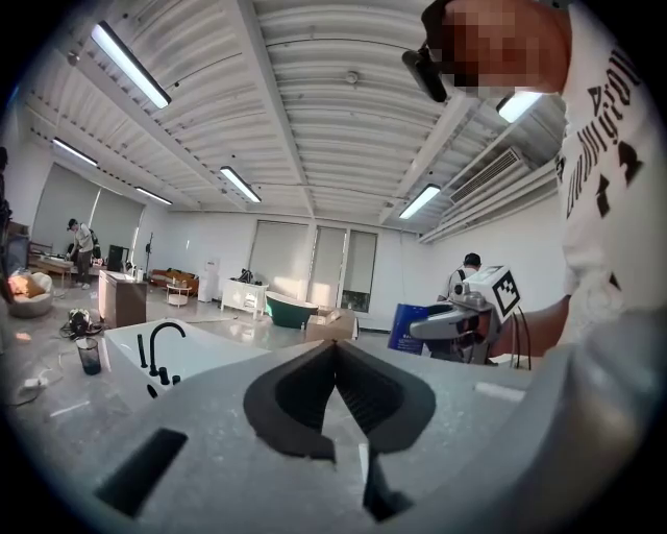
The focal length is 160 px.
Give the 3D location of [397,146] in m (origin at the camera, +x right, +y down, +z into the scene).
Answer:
(0.814, -1.485, 1.654)

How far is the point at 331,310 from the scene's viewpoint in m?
3.32

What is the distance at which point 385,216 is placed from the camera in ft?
11.43

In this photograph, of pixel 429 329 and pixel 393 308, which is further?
pixel 393 308

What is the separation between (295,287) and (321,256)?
1105mm

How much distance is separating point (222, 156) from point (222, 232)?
2.73m

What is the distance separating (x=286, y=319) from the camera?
3291mm

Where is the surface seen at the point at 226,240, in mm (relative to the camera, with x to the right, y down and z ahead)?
(-3173, -670, 4124)

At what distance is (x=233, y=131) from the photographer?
5.046ft

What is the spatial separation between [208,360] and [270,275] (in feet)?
10.60

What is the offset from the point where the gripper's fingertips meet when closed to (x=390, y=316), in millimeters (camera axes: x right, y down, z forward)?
(1497, 1374, 3816)

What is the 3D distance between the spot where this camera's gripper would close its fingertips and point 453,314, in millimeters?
171

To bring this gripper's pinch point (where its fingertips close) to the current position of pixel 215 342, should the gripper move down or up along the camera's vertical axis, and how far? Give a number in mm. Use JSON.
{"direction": "down", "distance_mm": 646}

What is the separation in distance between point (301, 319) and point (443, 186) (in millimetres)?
3758

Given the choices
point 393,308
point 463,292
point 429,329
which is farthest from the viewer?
point 393,308

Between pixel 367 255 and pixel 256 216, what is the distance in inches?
131.85

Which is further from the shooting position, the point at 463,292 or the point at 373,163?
the point at 373,163

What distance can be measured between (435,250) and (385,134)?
3508 mm

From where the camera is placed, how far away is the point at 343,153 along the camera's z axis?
1.97 metres

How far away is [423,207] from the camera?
9.817 feet

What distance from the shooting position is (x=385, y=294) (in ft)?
13.20

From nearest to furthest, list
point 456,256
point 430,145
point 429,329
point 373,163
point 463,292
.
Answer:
point 429,329
point 463,292
point 430,145
point 373,163
point 456,256

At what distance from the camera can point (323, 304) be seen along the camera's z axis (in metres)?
4.13

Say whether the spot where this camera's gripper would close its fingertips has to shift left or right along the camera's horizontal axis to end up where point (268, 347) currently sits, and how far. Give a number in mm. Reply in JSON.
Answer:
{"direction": "left", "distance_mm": 1053}

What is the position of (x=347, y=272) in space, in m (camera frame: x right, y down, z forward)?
(0.377, 0.265, 4.231)

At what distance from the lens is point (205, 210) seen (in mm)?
4065

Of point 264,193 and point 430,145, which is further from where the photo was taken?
point 264,193
